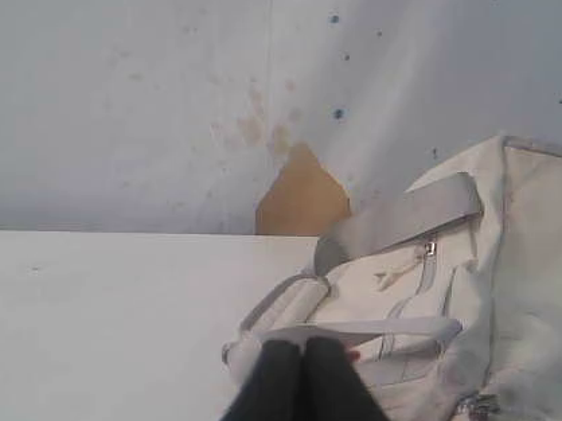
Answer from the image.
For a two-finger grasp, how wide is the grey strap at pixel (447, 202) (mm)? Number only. 40
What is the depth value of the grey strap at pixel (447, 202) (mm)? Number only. 547
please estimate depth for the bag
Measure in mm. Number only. 330
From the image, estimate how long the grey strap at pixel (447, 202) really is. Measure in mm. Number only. 158
